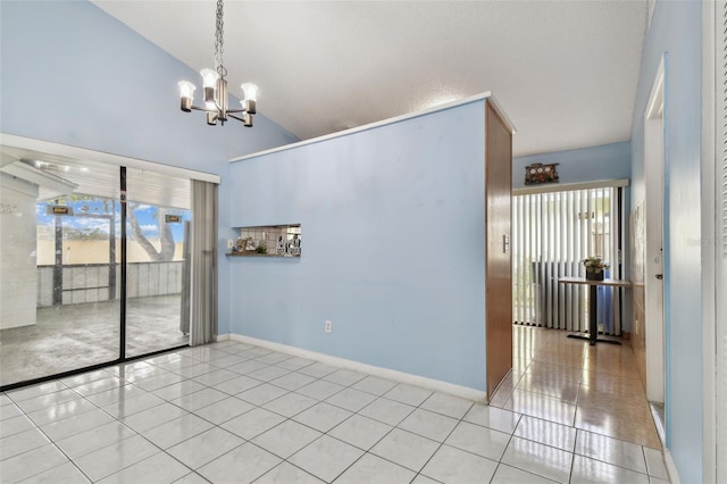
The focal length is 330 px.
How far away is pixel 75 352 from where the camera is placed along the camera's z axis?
3521 mm

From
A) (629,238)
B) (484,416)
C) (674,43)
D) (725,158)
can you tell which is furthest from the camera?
(629,238)

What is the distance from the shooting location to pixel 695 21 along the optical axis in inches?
50.6

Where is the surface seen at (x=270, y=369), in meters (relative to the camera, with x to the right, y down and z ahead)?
(-0.99, 1.37, 3.52)

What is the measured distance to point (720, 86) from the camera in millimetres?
1064

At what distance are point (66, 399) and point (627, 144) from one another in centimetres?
739

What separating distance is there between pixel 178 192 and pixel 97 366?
218cm

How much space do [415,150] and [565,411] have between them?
2510 mm

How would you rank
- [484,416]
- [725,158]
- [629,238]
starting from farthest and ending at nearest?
[629,238], [484,416], [725,158]

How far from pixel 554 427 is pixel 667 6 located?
2.71 meters

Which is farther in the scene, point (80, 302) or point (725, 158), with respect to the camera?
point (80, 302)

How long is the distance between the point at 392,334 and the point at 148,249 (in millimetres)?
3150

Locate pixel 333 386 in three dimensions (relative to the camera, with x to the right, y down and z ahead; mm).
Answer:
(-281, 1354, 3076)

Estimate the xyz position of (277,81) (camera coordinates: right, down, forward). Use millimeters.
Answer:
(-1153, -2160, 4422)

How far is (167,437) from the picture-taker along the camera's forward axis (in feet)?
7.32

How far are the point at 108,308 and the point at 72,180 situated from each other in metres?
1.44

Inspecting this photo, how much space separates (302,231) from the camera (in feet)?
13.0

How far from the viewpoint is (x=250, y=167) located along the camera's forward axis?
458 centimetres

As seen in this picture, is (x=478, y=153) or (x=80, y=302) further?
(x=80, y=302)

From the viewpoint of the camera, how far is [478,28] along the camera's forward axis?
3055 mm

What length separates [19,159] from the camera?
10.2 feet

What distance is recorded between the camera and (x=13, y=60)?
9.74ft

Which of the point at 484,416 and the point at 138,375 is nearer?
the point at 484,416
